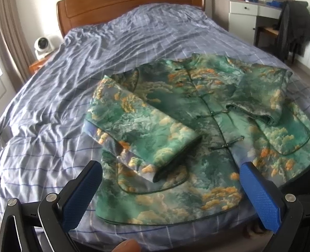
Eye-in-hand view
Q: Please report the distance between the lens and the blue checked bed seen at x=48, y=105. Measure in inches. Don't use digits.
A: twenty-two inches
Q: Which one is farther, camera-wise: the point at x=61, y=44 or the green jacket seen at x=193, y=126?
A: the point at x=61, y=44
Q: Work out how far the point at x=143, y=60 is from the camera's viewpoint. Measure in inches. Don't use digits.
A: twenty-eight inches
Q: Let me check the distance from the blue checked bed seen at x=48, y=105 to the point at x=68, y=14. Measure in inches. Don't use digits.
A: sixty-five inches
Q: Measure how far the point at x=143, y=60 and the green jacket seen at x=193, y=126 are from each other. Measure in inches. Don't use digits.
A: nineteen inches
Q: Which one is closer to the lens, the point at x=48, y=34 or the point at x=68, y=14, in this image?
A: the point at x=68, y=14
